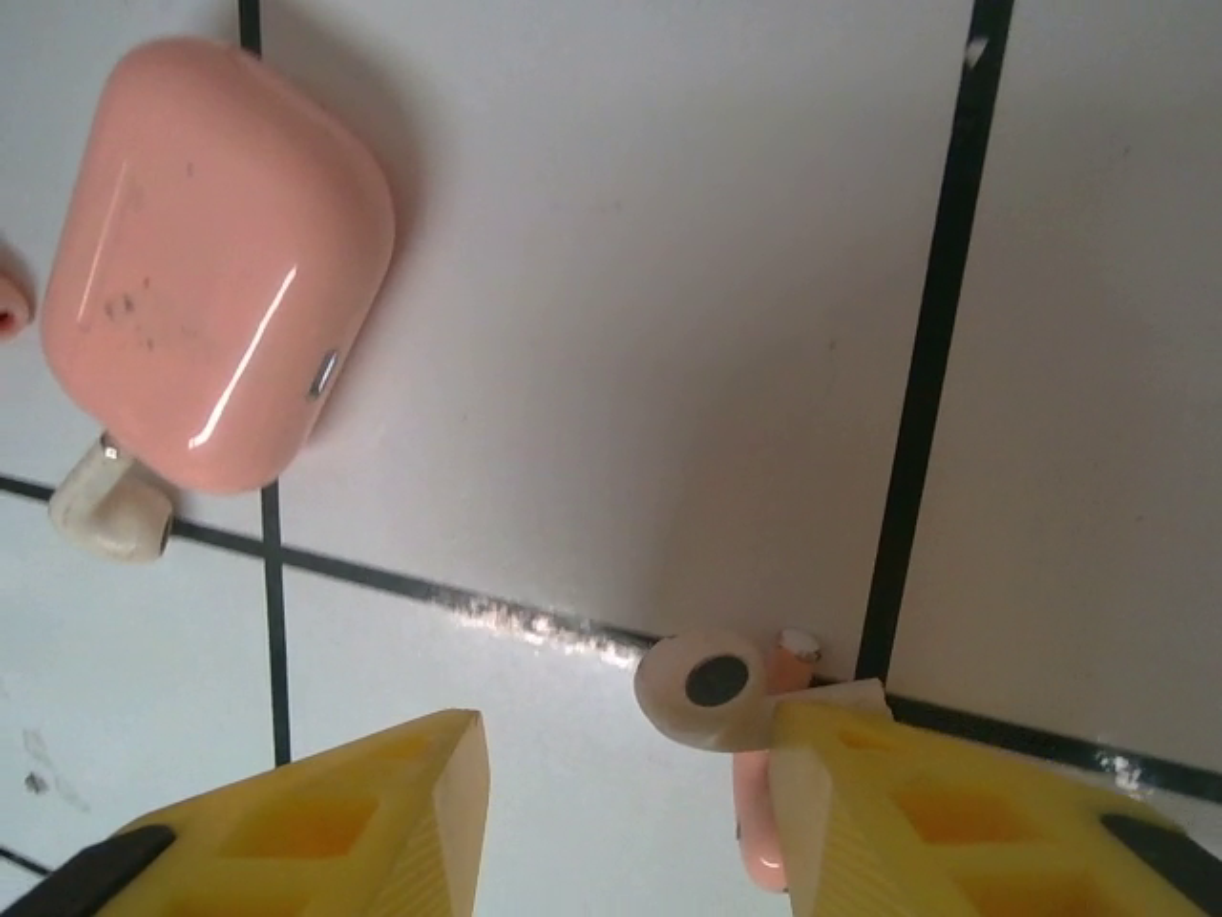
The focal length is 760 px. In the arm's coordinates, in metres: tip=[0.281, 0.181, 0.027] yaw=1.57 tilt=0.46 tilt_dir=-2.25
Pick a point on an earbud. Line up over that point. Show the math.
Earbud: pixel (713, 679)
Going straight down, the gripper lands at: (646, 717)
Offset right in the picture ≈ 0.008 m
Offset up in the picture ≈ 0.005 m
Picture right, in the arm's axes = (cos(yaw), sin(yaw)) = (cos(1.57), sin(1.57)) = (0.001, 1.000)
Picture up, in the arm's axes = (-sin(yaw), cos(yaw)) = (-1.000, 0.001)
Move = offset right × picture right + offset up × picture up = 0.008 × (0.001, 1.000) + 0.005 × (-1.000, 0.001) = (-0.005, 0.008) m
New position = tip + move = (0.281, 0.181) + (-0.005, 0.008) = (0.276, 0.189) m
Distance to move = √((-0.005)² + 0.008²) = 0.009 m
Lined up to begin with (within 0.02 m)? 0.009 < 0.02, so yes
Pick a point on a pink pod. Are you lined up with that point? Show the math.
Pink pod: pixel (760, 826)
Going straight down, the gripper lands at: (646, 717)
Offset right in the picture ≈ 0.013 m
Offset up in the picture ≈ -0.019 m
Picture right, in the arm's axes = (cos(yaw), sin(yaw)) = (cos(1.57), sin(1.57)) = (0.001, 1.000)
Picture up, in the arm's axes = (-sin(yaw), cos(yaw)) = (-1.000, 0.001)
Move = offset right × picture right + offset up × picture up = 0.013 × (0.001, 1.000) + (-0.019) × (-1.000, 0.001) = (0.019, 0.013) m
New position = tip + move = (0.281, 0.181) + (0.019, 0.013) = (0.300, 0.194) m
Distance to move = √(0.019² + 0.013²) = 0.023 m
Lined up (within 0.02 m)? 0.023 ≥ 0.02, so no
